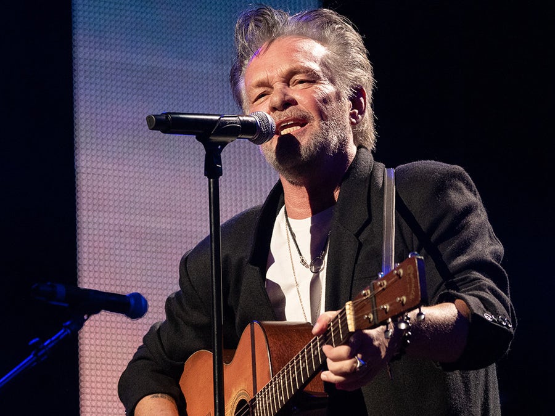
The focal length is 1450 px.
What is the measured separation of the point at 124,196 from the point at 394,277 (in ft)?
15.8

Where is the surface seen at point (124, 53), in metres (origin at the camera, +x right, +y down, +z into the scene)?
(-0.86, -0.87, 8.21)

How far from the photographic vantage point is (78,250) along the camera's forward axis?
7889mm

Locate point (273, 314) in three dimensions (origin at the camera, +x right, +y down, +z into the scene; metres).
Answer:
(-0.02, 0.41, 5.56)

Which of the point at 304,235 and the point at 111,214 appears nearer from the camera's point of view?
the point at 304,235

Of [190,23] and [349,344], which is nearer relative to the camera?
[349,344]

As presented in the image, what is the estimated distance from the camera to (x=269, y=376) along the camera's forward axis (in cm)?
470

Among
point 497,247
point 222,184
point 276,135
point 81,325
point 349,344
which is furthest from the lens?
point 222,184

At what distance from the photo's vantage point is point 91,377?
301 inches

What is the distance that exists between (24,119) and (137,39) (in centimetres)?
79

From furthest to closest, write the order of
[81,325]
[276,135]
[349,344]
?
[81,325] > [276,135] > [349,344]

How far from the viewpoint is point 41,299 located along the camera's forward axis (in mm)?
6737

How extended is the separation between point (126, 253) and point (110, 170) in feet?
1.55

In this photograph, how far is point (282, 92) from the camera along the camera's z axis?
19.0 ft

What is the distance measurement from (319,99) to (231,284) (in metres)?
0.88

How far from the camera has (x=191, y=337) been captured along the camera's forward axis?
21.0ft

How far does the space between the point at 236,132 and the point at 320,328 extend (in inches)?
33.1

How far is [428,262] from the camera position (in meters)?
4.58

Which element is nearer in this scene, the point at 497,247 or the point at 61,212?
the point at 497,247

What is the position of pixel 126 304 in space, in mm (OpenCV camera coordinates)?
(-733, 468, 7071)

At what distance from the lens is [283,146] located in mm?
5711

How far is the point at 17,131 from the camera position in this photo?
8189mm

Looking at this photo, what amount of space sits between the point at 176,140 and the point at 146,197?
38 centimetres
